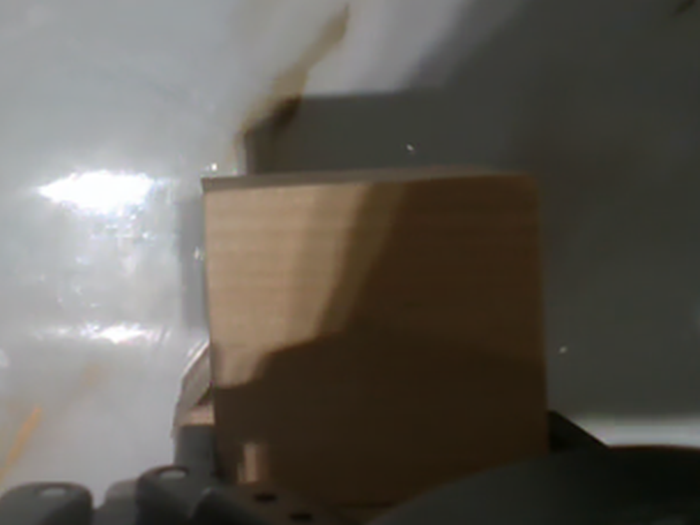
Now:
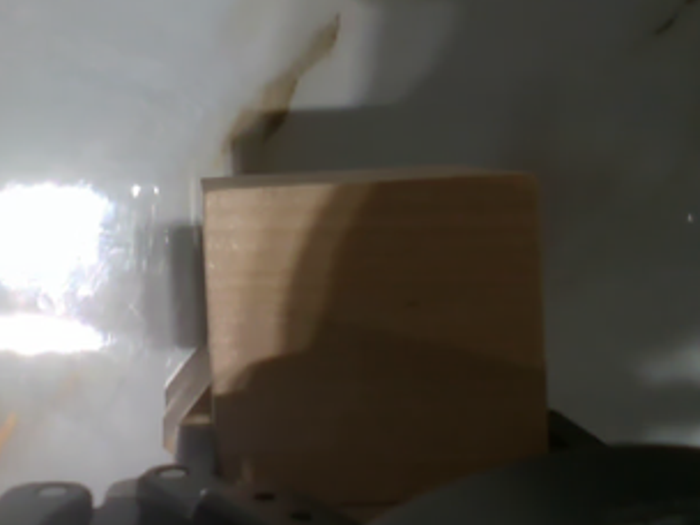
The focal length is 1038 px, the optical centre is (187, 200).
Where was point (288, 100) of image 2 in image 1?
[300, 92]
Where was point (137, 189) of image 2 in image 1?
[150, 185]
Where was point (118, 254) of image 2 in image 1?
[133, 249]
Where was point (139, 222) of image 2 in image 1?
[153, 217]
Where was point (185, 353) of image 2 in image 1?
[201, 344]
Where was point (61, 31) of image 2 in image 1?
[71, 32]
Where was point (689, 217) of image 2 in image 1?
out of view
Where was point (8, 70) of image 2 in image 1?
[20, 72]
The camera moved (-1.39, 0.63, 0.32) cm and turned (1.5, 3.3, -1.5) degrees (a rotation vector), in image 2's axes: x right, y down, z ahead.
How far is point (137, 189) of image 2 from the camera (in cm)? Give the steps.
Match in image 1: (150, 185)
Lens distortion: small
Corrected for the turn = (150, 185) rotated by (-1.5, -3.3, 1.5) degrees = (90, 210)
Disparity in x = 90 − 137 = -47 px
Pixels from centre = 90 − 187 = -97 px
Depth = (focal length × move right − pixels from centre × move ahead) ÷ disparity = (1038 × (-1.39) − (-97) × 0.32) ÷ (-47) = (-1442.82 − (-31.04)) ÷ (-47) = -1411.78 ÷ (-47) = 30.0 cm
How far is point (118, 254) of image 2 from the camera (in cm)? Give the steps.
Match in image 1: (133, 249)
Lens distortion: small
Corrected for the turn = (133, 249) rotated by (-1.5, -3.3, 1.5) degrees = (71, 274)
Disparity in x = 71 − 118 = -47 px
Pixels from centre = 71 − 187 = -116 px
Depth = (focal length × move right − pixels from centre × move ahead) ÷ disparity = (1038 × (-1.39) − (-116) × 0.32) ÷ (-47) = (-1442.82 − (-37.12)) ÷ (-47) = -1405.7 ÷ (-47) = 29.9 cm
